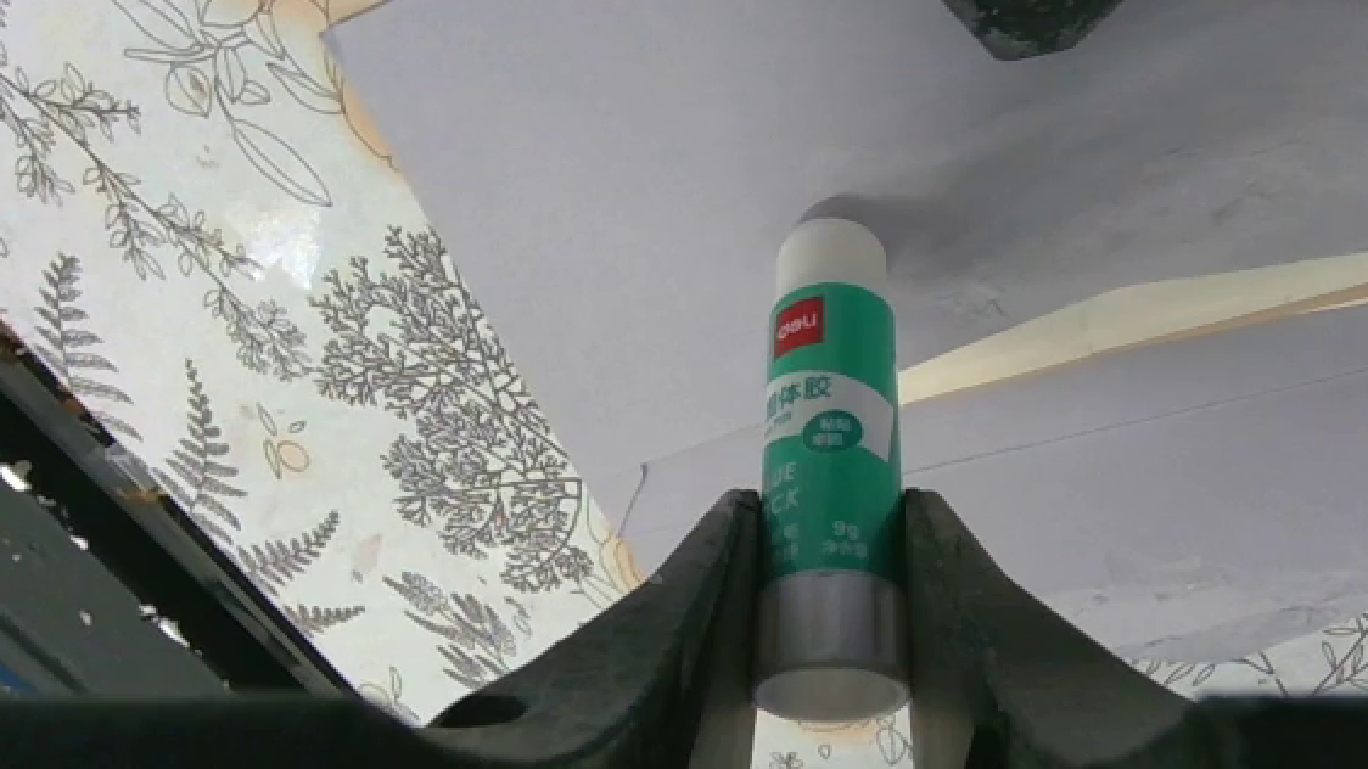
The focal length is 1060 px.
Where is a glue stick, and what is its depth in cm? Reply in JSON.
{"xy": [831, 609], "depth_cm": 12.5}
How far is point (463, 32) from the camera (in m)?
0.17
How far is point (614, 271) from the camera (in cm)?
18.8
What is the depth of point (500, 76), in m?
0.17
